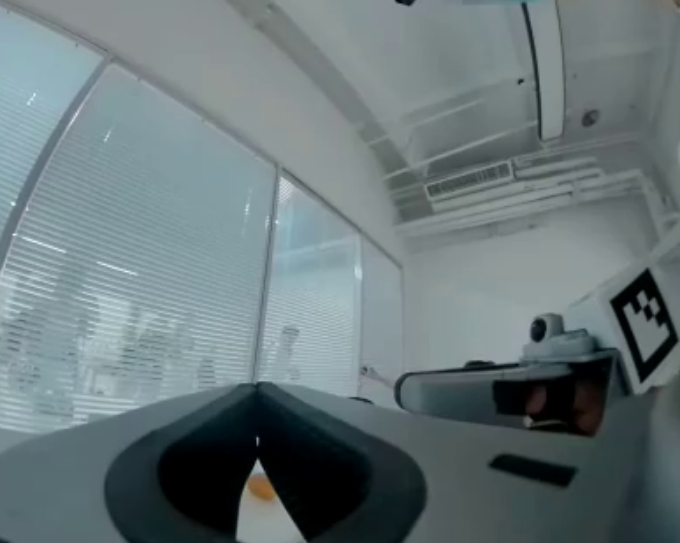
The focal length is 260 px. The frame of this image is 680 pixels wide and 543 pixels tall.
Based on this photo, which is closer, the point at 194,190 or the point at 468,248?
the point at 194,190

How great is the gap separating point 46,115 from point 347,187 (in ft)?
7.021

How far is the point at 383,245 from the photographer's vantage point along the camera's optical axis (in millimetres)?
2857

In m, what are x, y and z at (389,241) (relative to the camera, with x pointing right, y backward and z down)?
(0.546, -3.003, -0.326)

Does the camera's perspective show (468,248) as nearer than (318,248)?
No

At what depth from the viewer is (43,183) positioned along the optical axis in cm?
47.9

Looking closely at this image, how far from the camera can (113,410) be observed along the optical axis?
62.0 centimetres

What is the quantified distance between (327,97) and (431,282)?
7.763ft

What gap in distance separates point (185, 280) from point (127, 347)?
1.156 ft

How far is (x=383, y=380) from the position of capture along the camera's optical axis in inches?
96.61

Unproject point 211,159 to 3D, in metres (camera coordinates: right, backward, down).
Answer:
(-0.605, -1.128, -0.565)

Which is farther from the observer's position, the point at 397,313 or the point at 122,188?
the point at 397,313

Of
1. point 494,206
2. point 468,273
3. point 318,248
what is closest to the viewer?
point 318,248

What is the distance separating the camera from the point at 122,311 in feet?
2.304

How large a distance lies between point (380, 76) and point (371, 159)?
1.001 meters

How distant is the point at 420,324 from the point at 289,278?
7.197 feet

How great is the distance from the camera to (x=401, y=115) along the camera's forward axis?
97.82 inches

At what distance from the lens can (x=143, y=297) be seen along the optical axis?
0.778m

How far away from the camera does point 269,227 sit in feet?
4.669

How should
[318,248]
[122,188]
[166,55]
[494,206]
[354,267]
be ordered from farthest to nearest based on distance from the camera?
[494,206], [354,267], [318,248], [166,55], [122,188]

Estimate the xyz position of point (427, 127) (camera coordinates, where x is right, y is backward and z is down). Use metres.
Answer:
(0.969, -2.615, -1.457)

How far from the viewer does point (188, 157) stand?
39.90 inches

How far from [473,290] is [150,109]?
3.383 m
